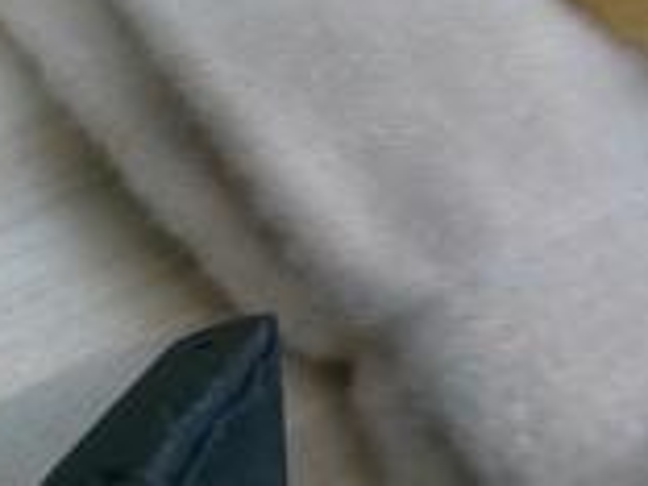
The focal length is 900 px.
quick q: point (637,267) under 250 mm from the cam?
a: Yes
b: No
Answer: a: Yes
how far between point (591,425) and point (604,471)
Answer: 5 mm.
I want to know how far point (621,31) is from point (159,22).
a: 31 mm
b: 57 mm
c: 9 mm
d: 17 mm
Answer: b: 57 mm
Which is the more distant of point (155,450) and point (396,155)?
a: point (396,155)
b: point (155,450)
Answer: a: point (396,155)
Nearer to camera: point (621,31), or point (604,471)?
a: point (621,31)
b: point (604,471)
Answer: b: point (604,471)
How far away does point (591,425) sit from the point where this was shot?
a: 59 mm
b: 96 mm
Answer: b: 96 mm
I need to know: is point (159,22) over 85 mm from the camera?
a: No
b: Yes
Answer: b: Yes
how far point (396,155) from point (155,450)
a: 10 mm
b: 5 mm
c: 48 mm
d: 22 mm
Answer: c: 48 mm
